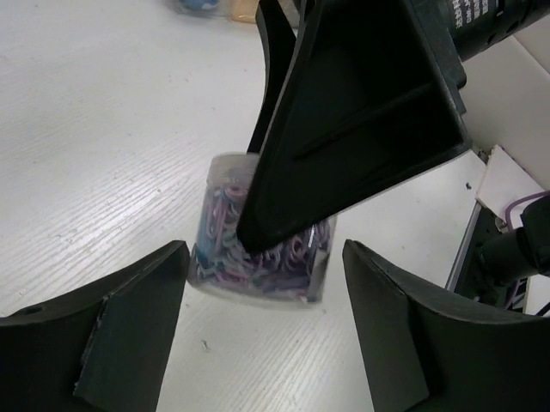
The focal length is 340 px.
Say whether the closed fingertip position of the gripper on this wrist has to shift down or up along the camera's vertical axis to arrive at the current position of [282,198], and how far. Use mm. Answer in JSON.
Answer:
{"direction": "up", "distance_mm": 20}

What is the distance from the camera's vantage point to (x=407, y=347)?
78mm

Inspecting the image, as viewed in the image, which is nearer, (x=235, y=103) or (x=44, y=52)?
(x=44, y=52)

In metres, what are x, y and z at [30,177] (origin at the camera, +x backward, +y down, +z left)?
(-0.262, -0.027, 0.195)

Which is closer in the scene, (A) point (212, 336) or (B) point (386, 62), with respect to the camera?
(B) point (386, 62)

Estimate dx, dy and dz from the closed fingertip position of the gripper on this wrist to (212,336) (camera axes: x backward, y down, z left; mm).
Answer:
(-123, 86, 47)

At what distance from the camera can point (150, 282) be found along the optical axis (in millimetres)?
109

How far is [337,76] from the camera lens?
10.9 cm

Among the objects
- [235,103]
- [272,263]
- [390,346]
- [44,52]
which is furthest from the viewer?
[235,103]

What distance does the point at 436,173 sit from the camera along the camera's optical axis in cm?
52.4

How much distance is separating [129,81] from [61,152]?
0.107 metres

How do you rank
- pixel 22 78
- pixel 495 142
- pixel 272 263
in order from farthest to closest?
pixel 495 142 > pixel 22 78 > pixel 272 263

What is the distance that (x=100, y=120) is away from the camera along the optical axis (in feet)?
1.017

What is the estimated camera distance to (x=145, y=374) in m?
0.105

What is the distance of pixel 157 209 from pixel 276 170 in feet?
0.707

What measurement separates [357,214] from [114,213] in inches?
10.48

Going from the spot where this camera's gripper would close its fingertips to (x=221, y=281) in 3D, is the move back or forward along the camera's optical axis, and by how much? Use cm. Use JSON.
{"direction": "back", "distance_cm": 2.8}

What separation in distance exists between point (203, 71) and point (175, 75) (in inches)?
1.41

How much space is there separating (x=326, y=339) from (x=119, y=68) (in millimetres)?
342

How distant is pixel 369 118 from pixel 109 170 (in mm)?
256

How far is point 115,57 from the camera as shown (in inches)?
13.70

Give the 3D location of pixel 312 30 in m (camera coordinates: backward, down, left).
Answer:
(-0.101, -0.055, -0.011)

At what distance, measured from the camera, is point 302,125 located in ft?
0.360

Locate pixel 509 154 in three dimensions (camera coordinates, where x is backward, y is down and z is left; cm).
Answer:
(-65.0, -10.9, -45.3)

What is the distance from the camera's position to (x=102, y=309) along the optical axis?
0.080 m

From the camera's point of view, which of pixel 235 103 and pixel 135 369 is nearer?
pixel 135 369

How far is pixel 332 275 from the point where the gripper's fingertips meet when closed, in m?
0.218
